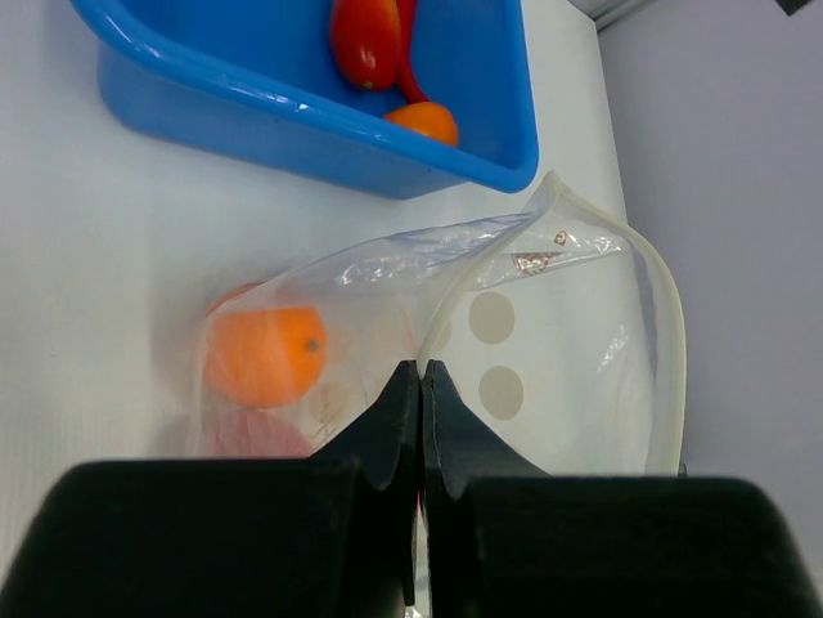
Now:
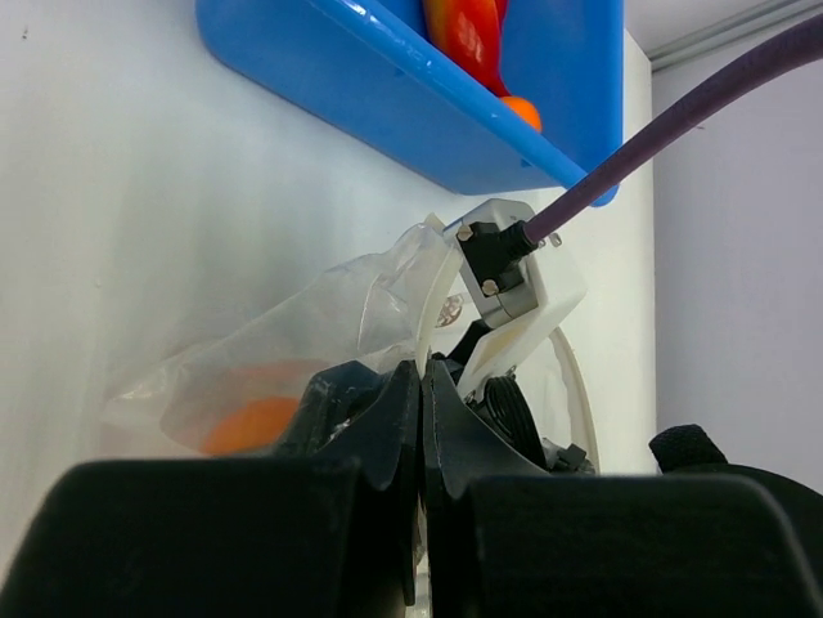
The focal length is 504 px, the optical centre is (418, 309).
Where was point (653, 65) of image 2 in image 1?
[598, 24]
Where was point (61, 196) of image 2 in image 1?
[3, 282]
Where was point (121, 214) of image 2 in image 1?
[62, 286]
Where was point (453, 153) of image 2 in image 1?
[368, 168]
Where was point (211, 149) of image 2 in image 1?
[138, 211]
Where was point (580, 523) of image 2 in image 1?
on the gripper
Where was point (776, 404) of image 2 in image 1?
[762, 342]
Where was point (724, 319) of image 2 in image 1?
[702, 266]
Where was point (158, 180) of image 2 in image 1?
[92, 250]
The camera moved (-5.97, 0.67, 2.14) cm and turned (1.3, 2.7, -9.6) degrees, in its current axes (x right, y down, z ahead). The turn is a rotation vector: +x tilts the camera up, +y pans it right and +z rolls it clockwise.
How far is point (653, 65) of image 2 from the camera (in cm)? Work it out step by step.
In image 1: (598, 24)
Lens distortion: small
Corrected for the turn = (598, 24) rotated by (-1.3, -2.7, 9.6) degrees = (612, 75)
Disparity in x = 612 - 653 = -41 px
Pixels from centre = 612 - 418 = 194 px
Depth = (focal length · move right - pixels from centre · move ahead) / disparity = (504 · (-5.97) - 194 · 2.14) / (-41) = (-3008.88 - 415.16) / (-41) = -3424.04 / (-41) = 83.5 cm
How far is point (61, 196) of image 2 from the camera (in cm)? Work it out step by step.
In image 1: (3, 282)
Lens distortion: small
Corrected for the turn = (3, 282) rotated by (-1.3, -2.7, 9.6) degrees = (-27, 219)
Disparity in x = -27 - 61 = -88 px
Pixels from centre = -27 - 418 = -445 px
Depth = (focal length · move right - pixels from centre · move ahead) / disparity = (504 · (-5.97) - (-445) · 2.14) / (-88) = (-3008.88 - (-952.3)) / (-88) = -2056.58 / (-88) = 23.4 cm
